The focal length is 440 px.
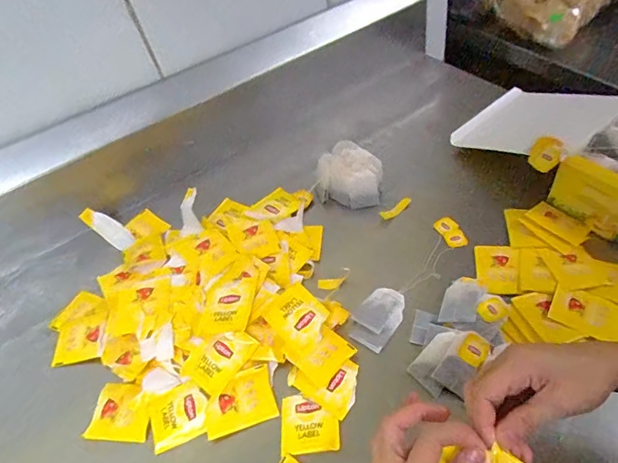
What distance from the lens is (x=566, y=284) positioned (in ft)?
1.563

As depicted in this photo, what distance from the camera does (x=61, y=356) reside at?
0.537m

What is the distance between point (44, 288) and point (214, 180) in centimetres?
28.8

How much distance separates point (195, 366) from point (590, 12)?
1.167 m

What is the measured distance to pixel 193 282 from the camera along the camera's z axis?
554 millimetres

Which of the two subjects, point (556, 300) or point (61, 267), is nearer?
point (556, 300)

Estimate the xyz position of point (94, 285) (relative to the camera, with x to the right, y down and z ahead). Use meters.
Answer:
(-0.284, 0.072, 0.611)

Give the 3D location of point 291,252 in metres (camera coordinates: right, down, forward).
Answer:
(-0.022, 0.028, 0.577)

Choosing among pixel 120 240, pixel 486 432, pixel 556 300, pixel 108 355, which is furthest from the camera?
pixel 120 240

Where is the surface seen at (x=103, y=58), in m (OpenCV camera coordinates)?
(-0.277, -0.235, 0.620)

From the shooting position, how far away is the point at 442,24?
0.989 meters

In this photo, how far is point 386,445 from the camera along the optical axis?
0.947 feet

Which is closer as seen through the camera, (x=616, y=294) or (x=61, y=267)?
(x=616, y=294)

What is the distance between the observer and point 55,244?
0.657 metres

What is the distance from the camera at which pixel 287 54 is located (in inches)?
30.20

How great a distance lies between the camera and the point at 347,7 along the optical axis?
29.99 inches

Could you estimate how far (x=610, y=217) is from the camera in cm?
50.7

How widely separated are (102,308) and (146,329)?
8.3cm

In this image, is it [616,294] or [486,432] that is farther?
[616,294]

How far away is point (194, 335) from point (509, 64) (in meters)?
0.951

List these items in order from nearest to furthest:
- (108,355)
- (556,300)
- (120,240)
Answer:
(556,300) → (108,355) → (120,240)

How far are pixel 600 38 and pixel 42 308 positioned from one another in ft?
4.100

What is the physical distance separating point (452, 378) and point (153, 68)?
567mm
